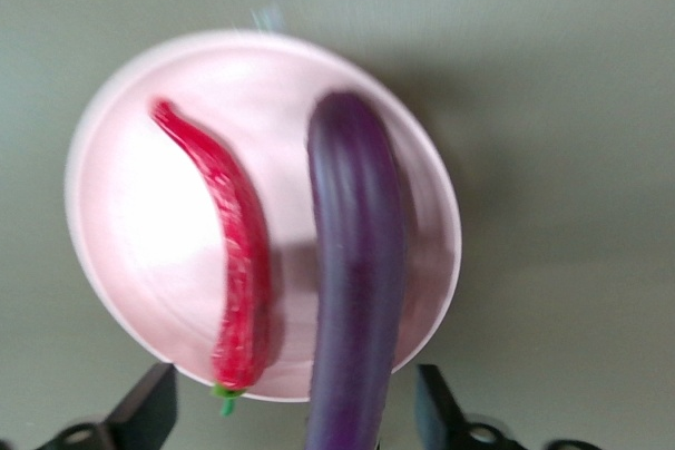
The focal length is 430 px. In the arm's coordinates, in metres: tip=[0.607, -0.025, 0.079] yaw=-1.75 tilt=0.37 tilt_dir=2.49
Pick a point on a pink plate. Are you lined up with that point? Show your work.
Pink plate: pixel (146, 233)
Spot straight below the gripper: (314, 320)
Error right in the picture ≈ -0.101 m
Error up in the picture ≈ 0.018 m
Picture right, in the arm's axes = (cos(yaw), sin(yaw)) = (cos(-1.75), sin(-1.75)) = (-0.178, -0.984)
Picture up, in the arm's axes = (-sin(yaw), cos(yaw)) = (0.984, -0.178)
Move = error right × picture right + error up × picture up = -0.101 × (-0.178, -0.984) + 0.018 × (0.984, -0.178) = (0.036, 0.096) m
Target = tip + move = (0.607, -0.025) + (0.036, 0.096) = (0.643, 0.071) m
Length of the move = √(0.036² + 0.096²) = 0.103 m
Lined up (within 0.02 m)? 0.103 ≥ 0.02, so no
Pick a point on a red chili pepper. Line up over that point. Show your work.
Red chili pepper: pixel (240, 353)
Spot straight below the gripper: (314, 320)
Error right in the picture ≈ -0.047 m
Error up in the picture ≈ -0.044 m
Picture right, in the arm's axes = (cos(yaw), sin(yaw)) = (cos(-1.75), sin(-1.75)) = (-0.178, -0.984)
Picture up, in the arm's axes = (-sin(yaw), cos(yaw)) = (0.984, -0.178)
Move = error right × picture right + error up × picture up = -0.047 × (-0.178, -0.984) + (-0.044) × (0.984, -0.178) = (-0.035, 0.054) m
Target = tip + move = (0.607, -0.025) + (-0.035, 0.054) = (0.572, 0.029) m
Length of the move = √((-0.035)² + 0.054²) = 0.064 m
Lined up to begin with (within 0.02 m)? 0.064 ≥ 0.02, so no
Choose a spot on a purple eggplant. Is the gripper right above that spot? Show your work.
Purple eggplant: pixel (351, 163)
Spot straight below the gripper: (314, 320)
Error right in the picture ≈ 0.015 m
Error up in the picture ≈ 0.072 m
Picture right, in the arm's axes = (cos(yaw), sin(yaw)) = (cos(-1.75), sin(-1.75)) = (-0.178, -0.984)
Picture up, in the arm's axes = (-sin(yaw), cos(yaw)) = (0.984, -0.178)
Move = error right × picture right + error up × picture up = 0.015 × (-0.178, -0.984) + 0.072 × (0.984, -0.178) = (0.068, -0.028) m
Target = tip + move = (0.607, -0.025) + (0.068, -0.028) = (0.675, -0.053) m
Length of the move = √(0.068² + (-0.028)²) = 0.074 m
Lined up (within 0.02 m)? 0.074 ≥ 0.02, so no
